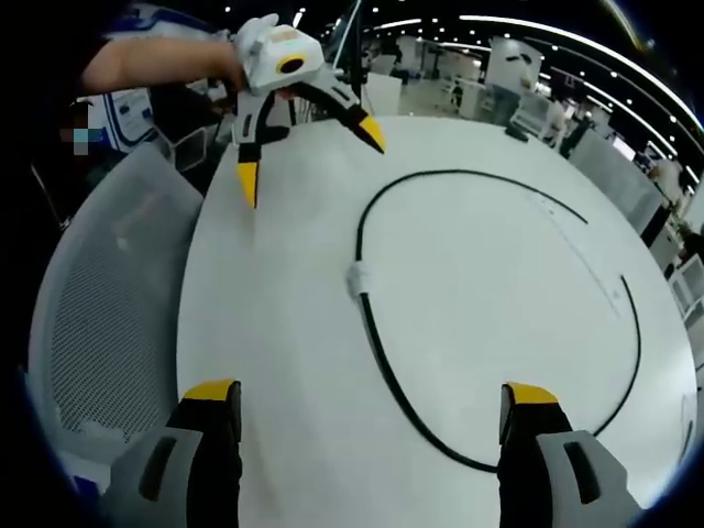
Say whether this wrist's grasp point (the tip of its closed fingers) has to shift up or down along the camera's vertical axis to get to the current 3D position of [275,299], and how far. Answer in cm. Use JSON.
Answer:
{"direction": "up", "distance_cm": 3.6}

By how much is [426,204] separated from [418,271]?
0.12m

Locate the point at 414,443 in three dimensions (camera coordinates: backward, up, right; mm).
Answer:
(-139, -129, 40)

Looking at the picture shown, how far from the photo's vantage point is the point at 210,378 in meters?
0.16

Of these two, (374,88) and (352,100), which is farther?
(374,88)

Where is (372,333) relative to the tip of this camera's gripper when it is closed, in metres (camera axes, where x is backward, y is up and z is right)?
(-0.066, 0.011, 0.006)

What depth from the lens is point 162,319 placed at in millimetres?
191

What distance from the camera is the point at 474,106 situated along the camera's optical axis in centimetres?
290.9

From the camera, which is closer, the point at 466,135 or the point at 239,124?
the point at 239,124

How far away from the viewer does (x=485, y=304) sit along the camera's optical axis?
0.697ft

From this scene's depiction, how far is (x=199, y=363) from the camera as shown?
0.555 ft

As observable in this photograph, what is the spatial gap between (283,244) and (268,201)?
3.90 inches

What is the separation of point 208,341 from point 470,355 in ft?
0.80

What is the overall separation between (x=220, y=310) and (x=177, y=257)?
0.423 feet

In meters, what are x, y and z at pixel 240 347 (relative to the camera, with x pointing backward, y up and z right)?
(-0.184, -0.067, -0.109)

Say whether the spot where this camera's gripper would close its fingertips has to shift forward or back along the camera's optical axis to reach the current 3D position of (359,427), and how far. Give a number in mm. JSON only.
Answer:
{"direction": "forward", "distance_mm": 23}

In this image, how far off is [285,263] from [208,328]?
0.356 ft

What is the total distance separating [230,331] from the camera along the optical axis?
0.19m

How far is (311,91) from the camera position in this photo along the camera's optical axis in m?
0.20

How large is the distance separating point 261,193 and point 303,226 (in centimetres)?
11.9

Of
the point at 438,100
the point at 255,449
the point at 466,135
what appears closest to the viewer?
the point at 255,449

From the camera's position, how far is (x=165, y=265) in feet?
0.73

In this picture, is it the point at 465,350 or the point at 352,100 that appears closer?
the point at 465,350

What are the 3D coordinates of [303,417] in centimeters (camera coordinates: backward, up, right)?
(-15.1, -11.1, -4.5)

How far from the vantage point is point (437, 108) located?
11.495 feet

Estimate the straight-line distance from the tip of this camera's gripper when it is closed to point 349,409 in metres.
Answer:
0.06

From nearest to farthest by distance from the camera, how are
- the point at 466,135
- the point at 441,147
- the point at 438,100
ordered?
the point at 441,147 < the point at 466,135 < the point at 438,100
